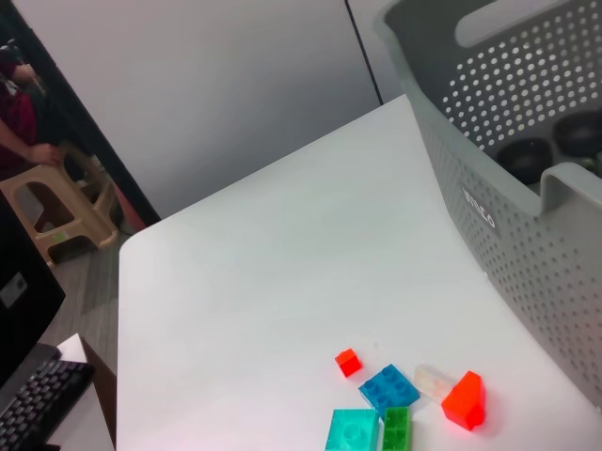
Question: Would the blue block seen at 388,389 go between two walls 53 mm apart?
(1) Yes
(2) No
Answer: 1

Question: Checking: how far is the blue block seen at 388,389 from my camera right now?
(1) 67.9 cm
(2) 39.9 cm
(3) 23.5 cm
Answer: 2

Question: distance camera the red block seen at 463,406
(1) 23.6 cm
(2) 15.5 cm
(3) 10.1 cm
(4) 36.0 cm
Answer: 4

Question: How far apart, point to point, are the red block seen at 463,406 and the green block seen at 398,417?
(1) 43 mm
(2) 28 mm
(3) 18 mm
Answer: 1

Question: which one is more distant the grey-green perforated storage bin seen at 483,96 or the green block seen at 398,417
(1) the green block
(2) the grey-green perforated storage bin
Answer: 2

